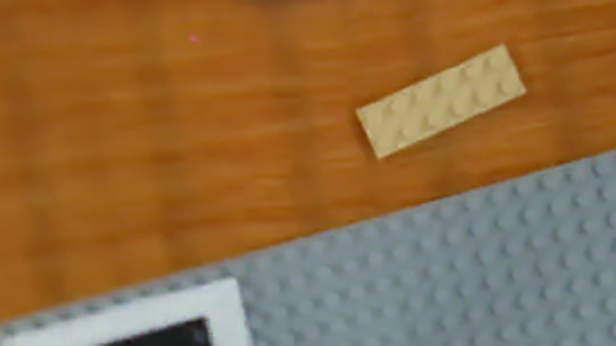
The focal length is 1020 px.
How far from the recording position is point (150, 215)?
31.2 cm

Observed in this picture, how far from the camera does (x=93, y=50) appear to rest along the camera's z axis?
1.028 ft

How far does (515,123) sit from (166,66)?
106 mm

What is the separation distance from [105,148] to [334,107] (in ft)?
0.229

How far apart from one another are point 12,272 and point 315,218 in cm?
9.2

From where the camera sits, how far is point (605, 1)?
0.984 ft

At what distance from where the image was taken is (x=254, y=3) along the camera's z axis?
1.014ft

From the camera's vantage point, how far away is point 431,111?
0.980ft

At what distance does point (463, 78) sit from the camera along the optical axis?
0.299m

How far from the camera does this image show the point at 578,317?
11.79 inches

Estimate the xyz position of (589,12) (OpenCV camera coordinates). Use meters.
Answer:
(0.084, -0.048, 0.300)

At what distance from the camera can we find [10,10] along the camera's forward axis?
1.036 feet

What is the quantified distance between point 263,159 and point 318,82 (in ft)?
0.093

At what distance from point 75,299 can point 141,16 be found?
0.286ft

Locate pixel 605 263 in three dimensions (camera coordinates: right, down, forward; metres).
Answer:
(0.088, 0.027, 0.299)

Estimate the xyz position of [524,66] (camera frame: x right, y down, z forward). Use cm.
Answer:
(6.5, -3.2, 30.2)

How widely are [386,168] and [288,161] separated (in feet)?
0.096

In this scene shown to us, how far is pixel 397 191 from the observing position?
0.305 meters
